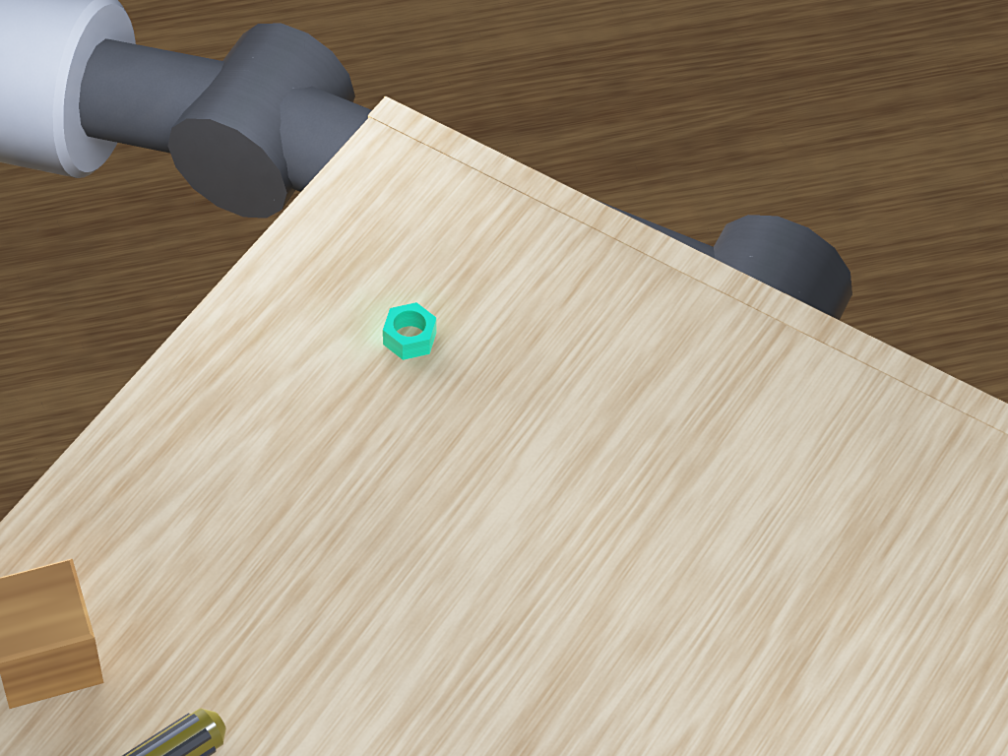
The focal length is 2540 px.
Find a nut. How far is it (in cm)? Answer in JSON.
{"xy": [409, 319], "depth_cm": 67.5}
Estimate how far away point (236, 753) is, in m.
0.600
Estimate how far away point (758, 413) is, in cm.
66.3
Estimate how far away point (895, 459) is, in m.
0.656
